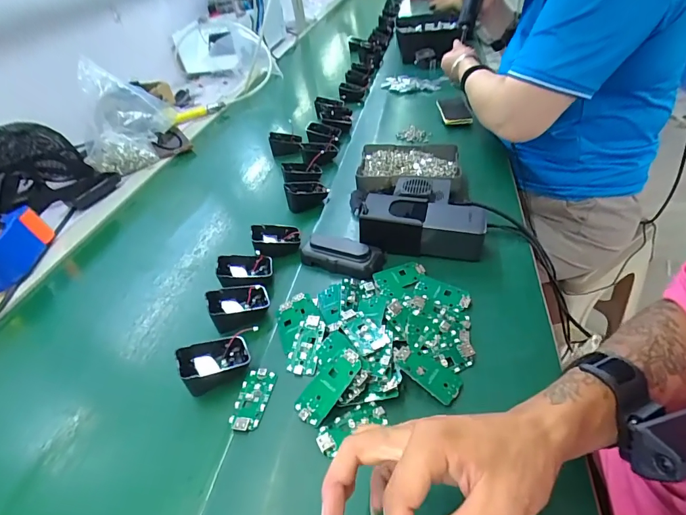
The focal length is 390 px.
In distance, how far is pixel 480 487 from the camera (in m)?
0.22

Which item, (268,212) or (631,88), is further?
(268,212)

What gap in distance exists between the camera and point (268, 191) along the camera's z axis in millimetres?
1311

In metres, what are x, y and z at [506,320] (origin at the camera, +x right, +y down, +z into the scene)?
(0.179, 0.069, 0.428)

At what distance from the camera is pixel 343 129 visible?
35.12 inches

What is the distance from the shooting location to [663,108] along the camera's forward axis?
0.64 metres

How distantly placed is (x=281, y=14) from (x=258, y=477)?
182.8cm

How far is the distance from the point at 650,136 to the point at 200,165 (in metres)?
1.11

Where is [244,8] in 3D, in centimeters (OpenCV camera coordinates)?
(-35.8, -90.9, 143.3)

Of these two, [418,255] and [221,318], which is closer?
[221,318]

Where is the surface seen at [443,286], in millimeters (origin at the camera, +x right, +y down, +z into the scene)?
(118, 34, 463)

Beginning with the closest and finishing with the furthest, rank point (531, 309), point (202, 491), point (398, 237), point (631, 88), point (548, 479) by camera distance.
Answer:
point (548, 479) < point (202, 491) < point (531, 309) < point (398, 237) < point (631, 88)

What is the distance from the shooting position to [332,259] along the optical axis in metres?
0.51

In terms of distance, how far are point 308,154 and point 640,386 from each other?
62.2 cm

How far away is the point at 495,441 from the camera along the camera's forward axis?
0.23 m

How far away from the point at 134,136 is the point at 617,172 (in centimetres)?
94.2

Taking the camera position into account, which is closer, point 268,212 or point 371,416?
point 371,416

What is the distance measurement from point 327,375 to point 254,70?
3.831 feet

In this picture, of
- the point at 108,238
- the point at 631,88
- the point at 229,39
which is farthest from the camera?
the point at 229,39

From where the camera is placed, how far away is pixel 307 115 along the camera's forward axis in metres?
1.07

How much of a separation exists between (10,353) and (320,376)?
0.59 meters

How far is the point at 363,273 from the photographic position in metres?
0.49

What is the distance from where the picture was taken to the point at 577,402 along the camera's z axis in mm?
263
